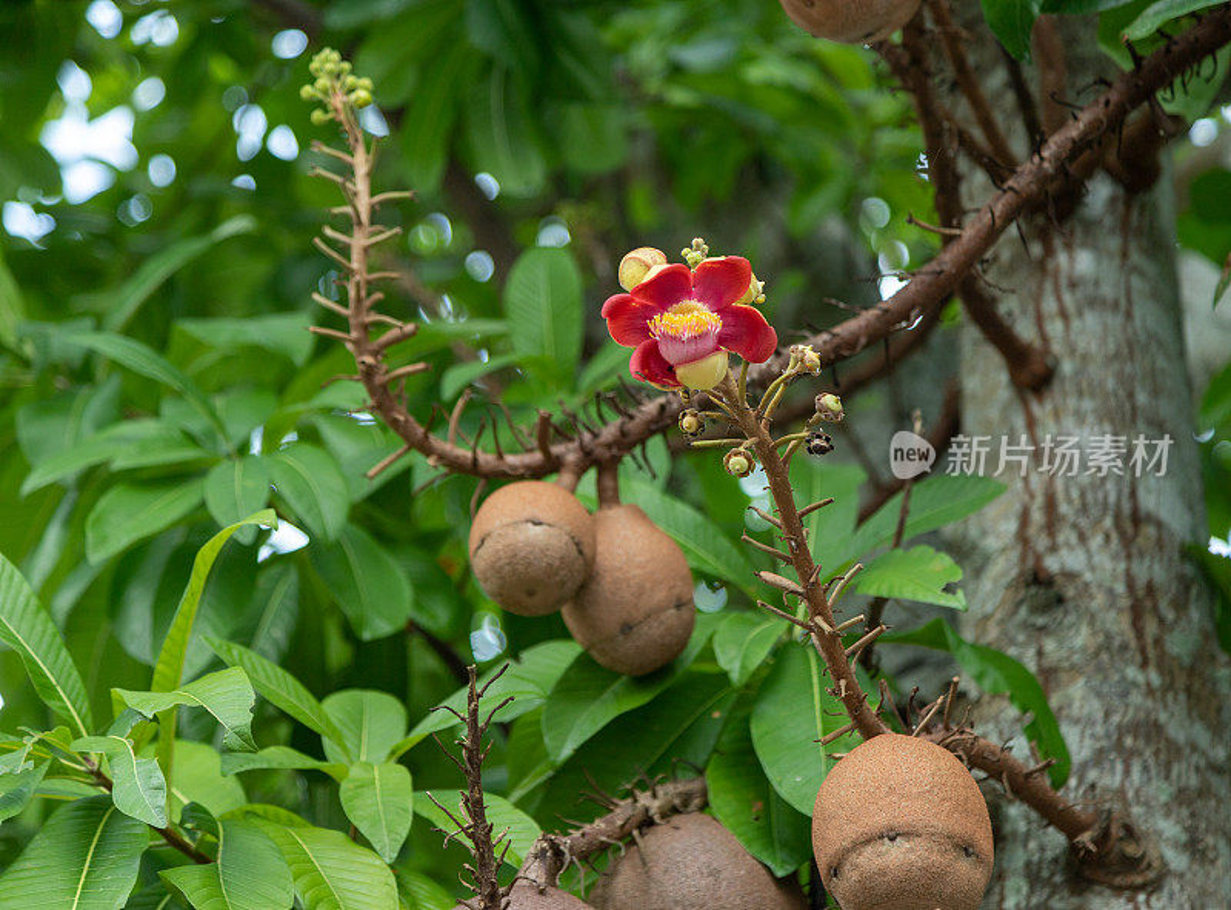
For the red and yellow flower, the width is 0.10 meters.
For the brown round fruit at [633, 595], the width is 0.10 meters.
For the unopened bud cluster, the width is 0.06 meters.
The brown branch at [610, 829] sits 1.41 meters from the camera.
The green leaf at [999, 682] lies at roughly 1.51 meters from the camera.
The 3D distance between the red and yellow flower at [690, 322] and the brown branch at [610, 829] comes to 0.44 meters.
